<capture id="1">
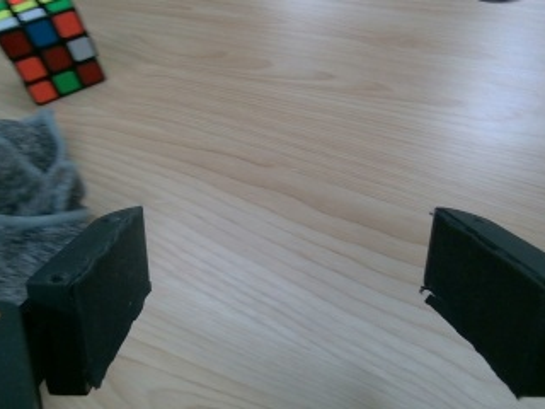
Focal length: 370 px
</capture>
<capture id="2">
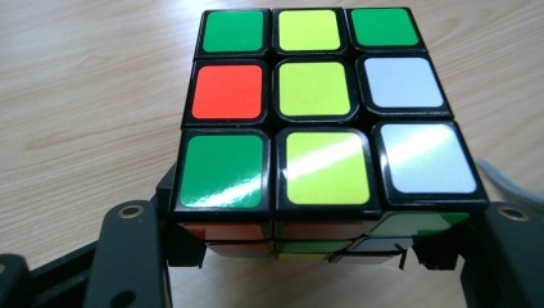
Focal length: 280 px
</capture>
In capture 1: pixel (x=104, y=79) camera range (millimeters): 286
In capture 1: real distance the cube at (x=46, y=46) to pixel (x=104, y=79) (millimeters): 45
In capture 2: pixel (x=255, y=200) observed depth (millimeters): 59
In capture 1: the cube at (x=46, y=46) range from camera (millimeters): 250
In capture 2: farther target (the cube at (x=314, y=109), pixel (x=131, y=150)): pixel (x=131, y=150)
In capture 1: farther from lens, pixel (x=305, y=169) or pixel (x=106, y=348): pixel (x=305, y=169)
